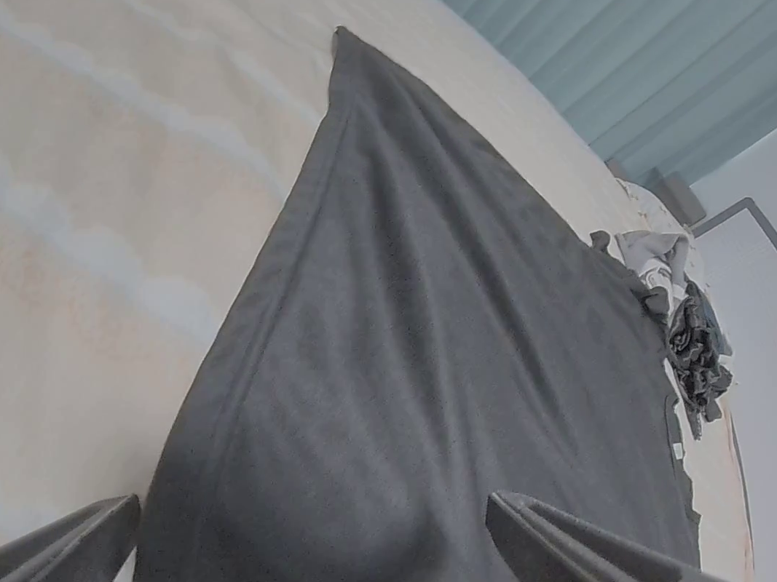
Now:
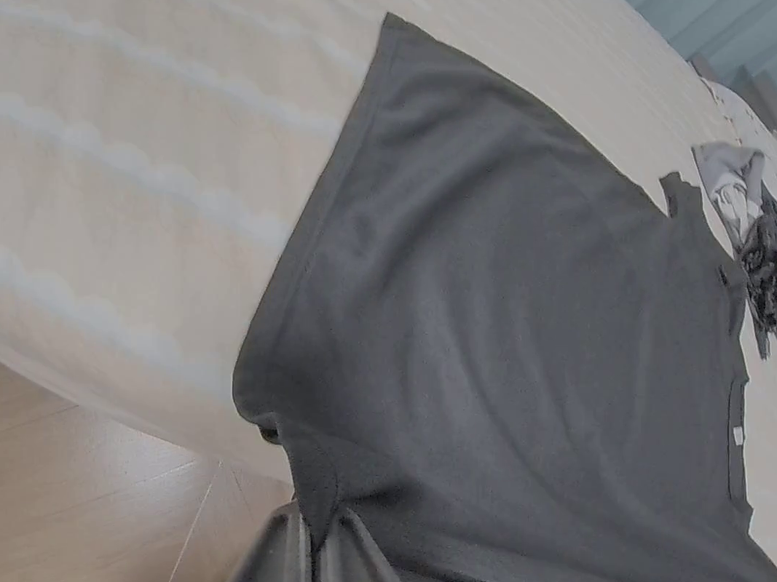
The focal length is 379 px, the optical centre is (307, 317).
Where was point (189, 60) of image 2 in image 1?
[66, 43]
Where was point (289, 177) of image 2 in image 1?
[150, 189]
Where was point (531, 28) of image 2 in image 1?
[468, 104]
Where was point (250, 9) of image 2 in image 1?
[161, 12]
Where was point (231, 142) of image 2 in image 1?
[81, 135]
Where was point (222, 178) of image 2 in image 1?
[51, 176]
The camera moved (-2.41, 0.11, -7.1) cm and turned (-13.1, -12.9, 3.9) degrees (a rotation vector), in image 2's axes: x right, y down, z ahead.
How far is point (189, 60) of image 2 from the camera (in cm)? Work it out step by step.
Match in image 1: (66, 43)
Lens distortion: too large to triangulate
Depth ≈ 20.3 cm
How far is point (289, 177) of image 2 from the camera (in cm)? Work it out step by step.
Match in image 1: (150, 189)
Lens distortion: too large to triangulate
Depth ≈ 20.0 cm
